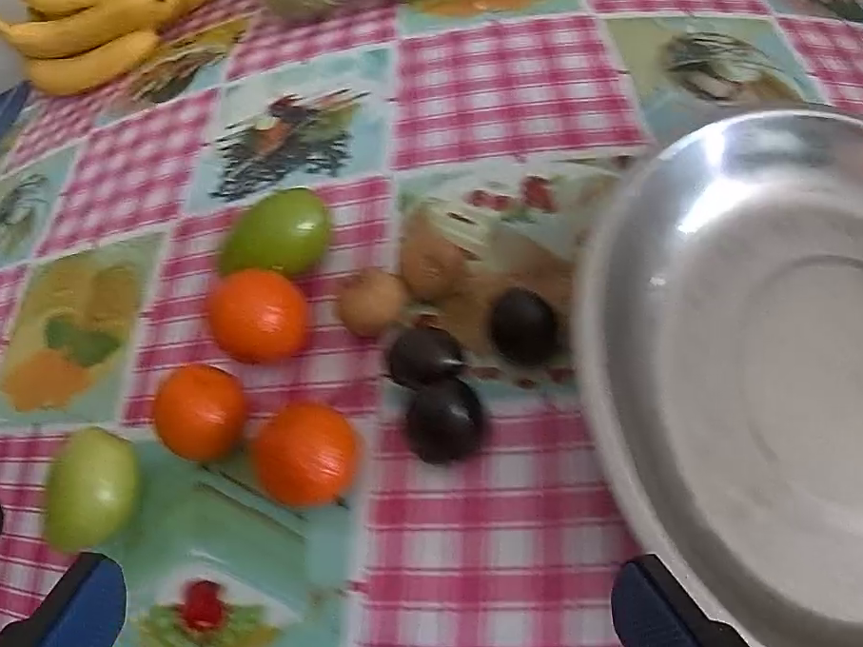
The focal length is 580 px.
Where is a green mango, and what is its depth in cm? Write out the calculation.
Pixel: (278, 232)
Edge pixels: (228, 231), (331, 235)
Apparent span = √((331 − 228)² + (235 − 231)²) = 103 px
Real span ≈ 4.4 cm
Depth = focal length × real span ÷ apparent span = 580 × 4.4 ÷ 103 = 24.8 cm
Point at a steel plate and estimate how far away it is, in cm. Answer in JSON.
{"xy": [844, 425], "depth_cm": 15.6}
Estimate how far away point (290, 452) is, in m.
0.188
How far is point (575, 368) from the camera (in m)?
0.200
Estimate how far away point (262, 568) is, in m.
0.202
